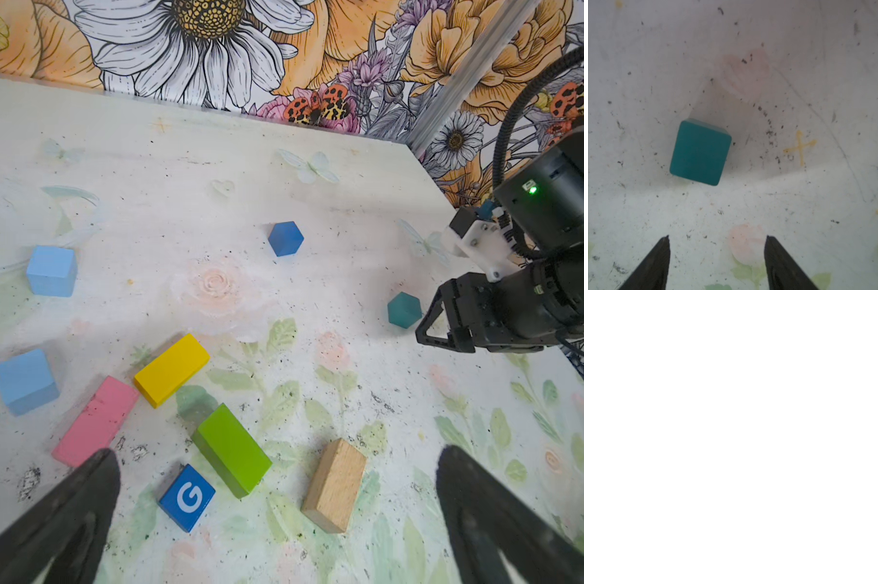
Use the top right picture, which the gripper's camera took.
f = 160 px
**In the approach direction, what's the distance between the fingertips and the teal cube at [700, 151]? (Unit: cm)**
2.3

